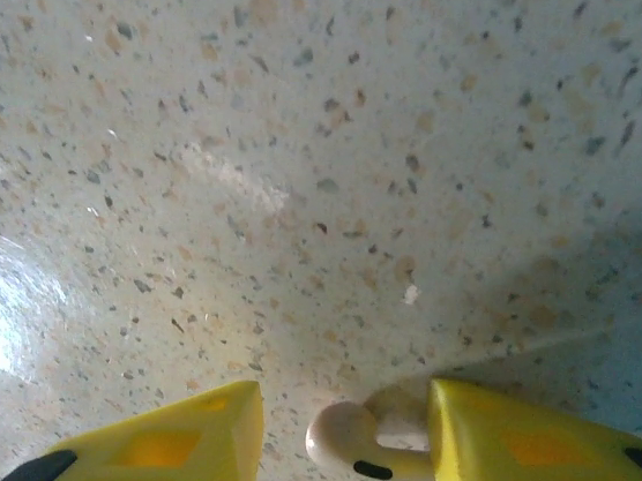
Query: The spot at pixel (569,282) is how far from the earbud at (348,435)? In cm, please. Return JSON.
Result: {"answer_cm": 5.2}
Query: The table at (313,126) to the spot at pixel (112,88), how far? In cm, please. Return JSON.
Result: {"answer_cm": 3.8}
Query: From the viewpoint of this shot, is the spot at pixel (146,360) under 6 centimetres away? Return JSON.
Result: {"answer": false}
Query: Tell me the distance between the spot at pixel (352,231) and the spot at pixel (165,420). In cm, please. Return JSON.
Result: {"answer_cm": 4.3}
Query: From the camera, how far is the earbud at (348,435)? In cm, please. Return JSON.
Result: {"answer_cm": 9.1}
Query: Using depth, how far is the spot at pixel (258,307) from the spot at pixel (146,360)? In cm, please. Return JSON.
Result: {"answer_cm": 4.2}
